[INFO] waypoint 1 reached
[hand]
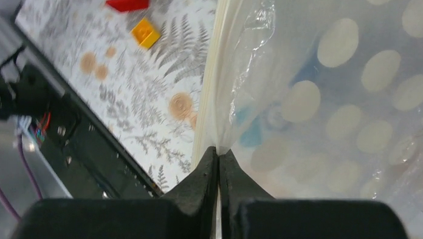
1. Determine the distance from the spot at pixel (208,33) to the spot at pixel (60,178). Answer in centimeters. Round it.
37 cm
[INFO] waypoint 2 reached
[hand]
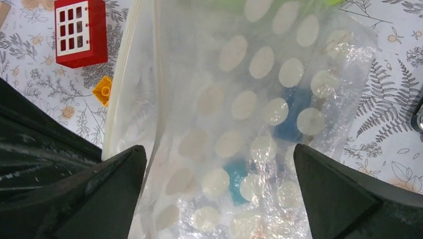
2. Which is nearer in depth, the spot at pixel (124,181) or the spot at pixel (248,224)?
the spot at pixel (124,181)
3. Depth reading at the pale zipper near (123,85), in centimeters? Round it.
13 cm
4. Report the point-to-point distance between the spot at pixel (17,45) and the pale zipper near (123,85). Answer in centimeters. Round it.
43 cm
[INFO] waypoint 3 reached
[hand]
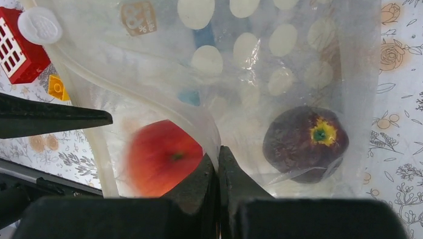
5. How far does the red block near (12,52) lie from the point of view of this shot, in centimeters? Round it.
40 cm
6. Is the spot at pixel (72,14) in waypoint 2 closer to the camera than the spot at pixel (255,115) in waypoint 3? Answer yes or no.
no
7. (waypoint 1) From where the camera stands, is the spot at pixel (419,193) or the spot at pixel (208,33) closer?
the spot at pixel (419,193)
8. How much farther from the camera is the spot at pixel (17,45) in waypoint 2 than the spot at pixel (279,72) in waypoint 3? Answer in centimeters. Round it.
16 cm
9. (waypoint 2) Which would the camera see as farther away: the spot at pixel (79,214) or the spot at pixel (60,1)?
the spot at pixel (60,1)
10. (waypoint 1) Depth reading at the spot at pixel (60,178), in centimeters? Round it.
48 cm
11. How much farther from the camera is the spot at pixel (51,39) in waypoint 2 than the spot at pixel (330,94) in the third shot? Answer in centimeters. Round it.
15 cm
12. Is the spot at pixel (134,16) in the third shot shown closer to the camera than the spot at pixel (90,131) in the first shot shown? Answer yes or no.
yes
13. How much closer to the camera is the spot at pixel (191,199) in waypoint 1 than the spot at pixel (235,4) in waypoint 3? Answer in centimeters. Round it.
20 cm
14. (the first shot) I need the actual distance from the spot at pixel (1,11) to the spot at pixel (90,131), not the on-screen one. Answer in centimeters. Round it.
44 cm
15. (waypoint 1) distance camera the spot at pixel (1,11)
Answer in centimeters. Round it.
64 cm
